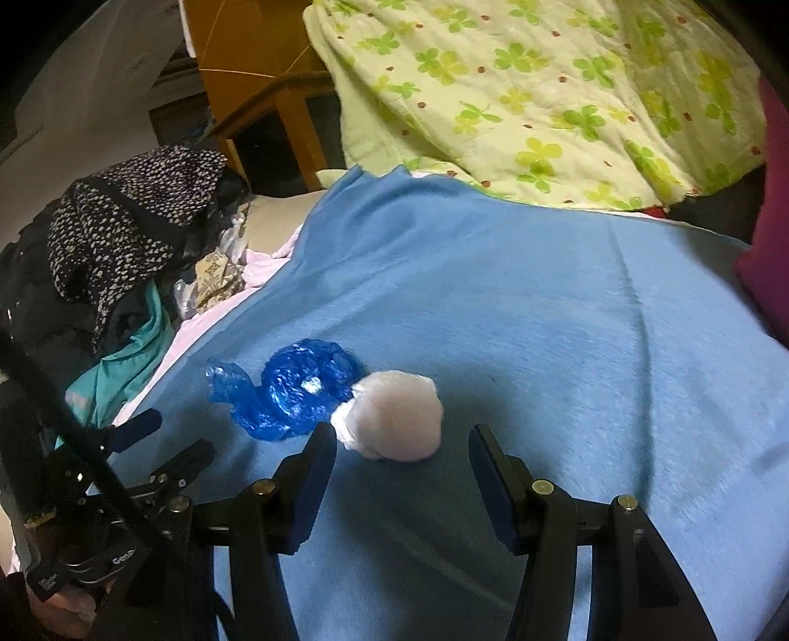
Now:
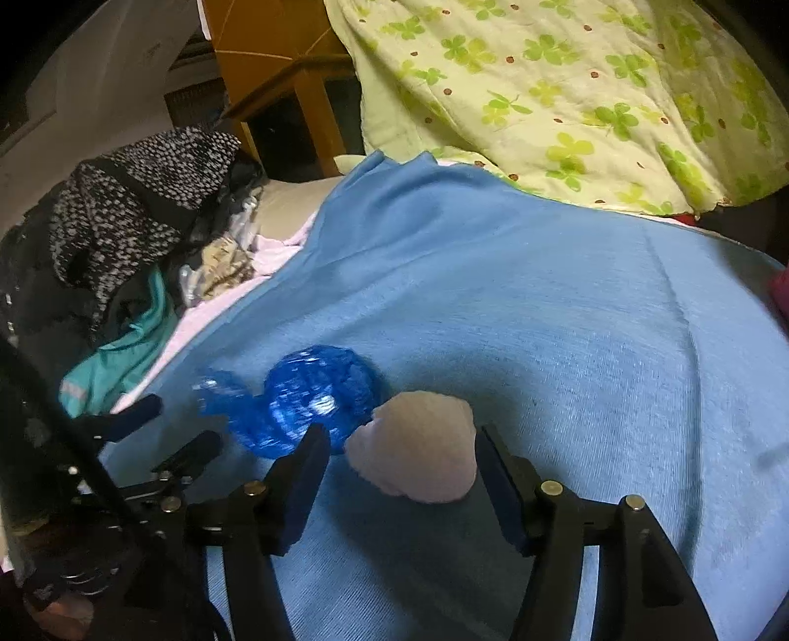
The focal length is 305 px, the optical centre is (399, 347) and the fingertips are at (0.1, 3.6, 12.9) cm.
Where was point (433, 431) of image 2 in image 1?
[403, 403]
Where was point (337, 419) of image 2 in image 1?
[323, 398]
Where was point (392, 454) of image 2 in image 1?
[370, 425]
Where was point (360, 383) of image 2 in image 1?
[342, 366]
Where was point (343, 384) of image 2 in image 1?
[328, 367]
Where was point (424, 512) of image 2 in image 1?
[401, 471]
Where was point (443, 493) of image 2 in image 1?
[415, 453]
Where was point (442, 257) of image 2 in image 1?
[416, 262]
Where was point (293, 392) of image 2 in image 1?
[286, 376]
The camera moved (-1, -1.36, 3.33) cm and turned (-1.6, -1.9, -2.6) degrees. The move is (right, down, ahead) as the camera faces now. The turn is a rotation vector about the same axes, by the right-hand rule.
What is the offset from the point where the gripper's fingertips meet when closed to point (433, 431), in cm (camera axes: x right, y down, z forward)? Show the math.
Match in image 1: (403, 403)
Lens distortion: too large to triangulate
Estimated depth ≈ 13.0 cm
Right of the camera = (x − centre x) × depth ÷ focal length = (433 − 399) × 13.0 ÷ 305 = 1.4 cm
Down from the camera = (y − centre y) × depth ÷ focal length = (431 − 347) × 13.0 ÷ 305 = 3.6 cm
From the fingertips = (right, down, depth) − fingertips = (1.4, 3.6, 13.0) − (0.1, 3.6, 12.9) = (1.3, 0.0, 0.1) cm
Between the fingers? yes
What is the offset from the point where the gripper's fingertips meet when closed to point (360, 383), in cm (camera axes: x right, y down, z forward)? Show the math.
Match in image 1: (342, 366)
Lens distortion: small
Without the rotation = (342, 366) rotated by (1.6, 1.9, 2.6) degrees = (352, 355)
Shift in y = 355 − 383 = -28 px
Pixels from centre = 355 − 347 = 8 px
Depth = (focal length × move down − pixels from centre × move ahead) ÷ shift = (305 × (-1.36) − 8 × 3.33) ÷ (-28) = (-414.8 − 26.64) ÷ (-28) = -441.44 ÷ (-28) = 15.8 cm
Right of the camera = (x − centre x) × depth ÷ focal length = (360 − 399) × 15.8 ÷ 305 = -2.0 cm
Down from the camera = (y − centre y) × depth ÷ focal length = (383 − 347) × 15.8 ÷ 305 = 1.9 cm
From the fingertips = (right, down, depth) − fingertips = (-2.0, 1.9, 15.8) − (0.1, 3.6, 12.9) = (-2.1, -1.7, 2.9) cm
Between the fingers? no
